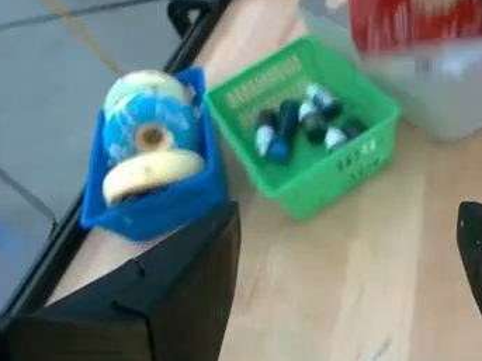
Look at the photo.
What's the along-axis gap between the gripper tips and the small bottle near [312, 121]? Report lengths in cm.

28.1 cm

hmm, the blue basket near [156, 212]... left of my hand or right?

Left

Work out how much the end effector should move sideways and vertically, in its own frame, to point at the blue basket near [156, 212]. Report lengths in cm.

Left by 12.9 cm; down by 12.3 cm

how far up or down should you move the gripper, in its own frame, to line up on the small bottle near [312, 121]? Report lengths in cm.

Down by 6.6 cm

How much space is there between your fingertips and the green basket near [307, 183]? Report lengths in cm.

20.6 cm

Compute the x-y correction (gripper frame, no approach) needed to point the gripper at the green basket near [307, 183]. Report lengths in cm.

Left by 1.0 cm; down by 8.2 cm

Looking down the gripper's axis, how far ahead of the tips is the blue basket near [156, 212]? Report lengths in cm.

22.0 cm

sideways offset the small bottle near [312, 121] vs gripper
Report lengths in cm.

Left by 0.5 cm

